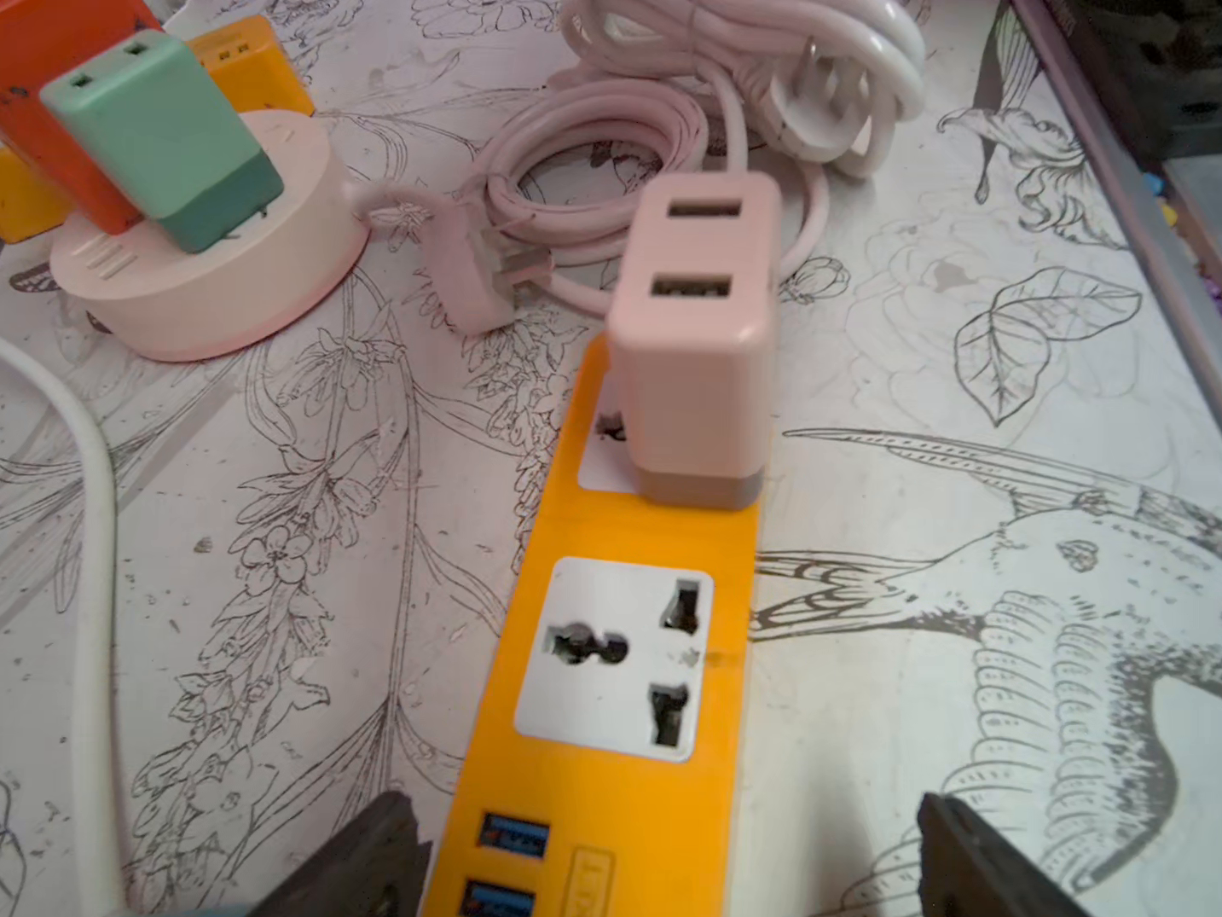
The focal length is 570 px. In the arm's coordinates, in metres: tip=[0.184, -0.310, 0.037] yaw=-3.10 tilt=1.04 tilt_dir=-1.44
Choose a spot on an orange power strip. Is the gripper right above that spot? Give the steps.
Orange power strip: at (590, 797)
Going straight down, the gripper lands at: (687, 834)
Offset right in the image ≈ -0.019 m
Offset up in the image ≈ 0.007 m
Image right, in the arm's axes = (cos(yaw), sin(yaw)) = (cos(-3.10), sin(-3.10)) = (-0.999, -0.042)
Image up, in the arm's axes = (-sin(yaw), cos(yaw)) = (0.042, -0.999)
Move = offset right × image right + offset up × image up = -0.019 × (-0.999, -0.042) + 0.007 × (0.042, -0.999) = (0.019, -0.006) m
New position = tip + move = (0.184, -0.310) + (0.019, -0.006) = (0.203, -0.316) m
Length of the move = √(0.019² + (-0.006)²) = 0.01992 m
Lined up (within 0.02 m)? 0.01992 < 0.02, so yes
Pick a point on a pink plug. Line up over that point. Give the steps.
Pink plug: at (692, 354)
Going straight down, the gripper lands at: (687, 834)
Offset right in the image ≈ 0.008 m
Offset up in the image ≈ 0.072 m
Image right, in the arm's axes = (cos(yaw), sin(yaw)) = (cos(-3.10), sin(-3.10)) = (-0.999, -0.042)
Image up, in the arm's axes = (-sin(yaw), cos(yaw)) = (0.042, -0.999)
Move = offset right × image right + offset up × image up = 0.008 × (-0.999, -0.042) + 0.072 × (0.042, -0.999) = (-0.005, -0.072) m
New position = tip + move = (0.184, -0.310) + (-0.005, -0.072) = (0.179, -0.382) m
Length of the move = √((-0.005)² + (-0.072)²) = 0.072 m
Already lined up (within 0.02 m)? 0.072 ≥ 0.02, so no
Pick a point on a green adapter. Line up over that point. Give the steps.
Green adapter: at (156, 133)
Going straight down, the gripper lands at: (687, 834)
Offset right in the image ≈ -0.150 m
Offset up in the image ≈ 0.170 m
Image right, in the arm's axes = (cos(yaw), sin(yaw)) = (cos(-3.10), sin(-3.10)) = (-0.999, -0.042)
Image up, in the arm's axes = (-sin(yaw), cos(yaw)) = (0.042, -0.999)
Move = offset right × image right + offset up × image up = -0.150 × (-0.999, -0.042) + 0.170 × (0.042, -0.999) = (0.157, -0.164) m
New position = tip + move = (0.184, -0.310) + (0.157, -0.164) = (0.341, -0.474) m
Length of the move = √(0.157² + (-0.164)²) = 0.227 m
Already lined up (within 0.02 m)? 0.227 ≥ 0.02, so no
